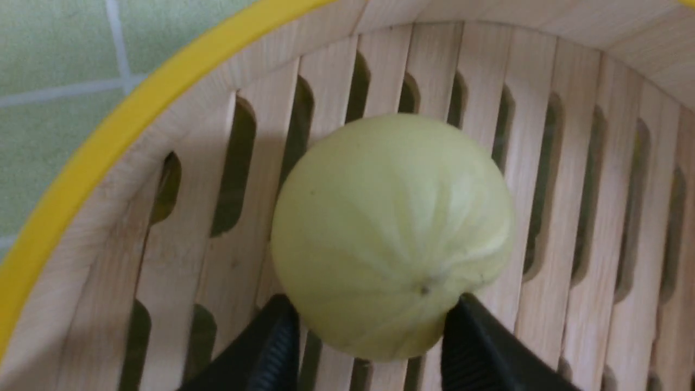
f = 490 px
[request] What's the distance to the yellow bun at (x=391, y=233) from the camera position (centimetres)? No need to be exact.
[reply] Roughly 10 cm.
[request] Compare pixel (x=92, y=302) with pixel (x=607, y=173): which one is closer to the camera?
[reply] Pixel (x=92, y=302).
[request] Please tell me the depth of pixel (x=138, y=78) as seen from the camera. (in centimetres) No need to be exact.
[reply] Roughly 14 cm.
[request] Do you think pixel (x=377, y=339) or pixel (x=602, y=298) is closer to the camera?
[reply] Pixel (x=377, y=339).
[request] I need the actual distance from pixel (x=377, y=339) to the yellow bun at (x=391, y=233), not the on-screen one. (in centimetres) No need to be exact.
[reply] Roughly 2 cm.
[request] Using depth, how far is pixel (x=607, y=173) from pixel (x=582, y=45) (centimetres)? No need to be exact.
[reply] Roughly 4 cm.
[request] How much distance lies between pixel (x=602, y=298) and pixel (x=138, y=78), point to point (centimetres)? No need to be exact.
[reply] Roughly 16 cm.
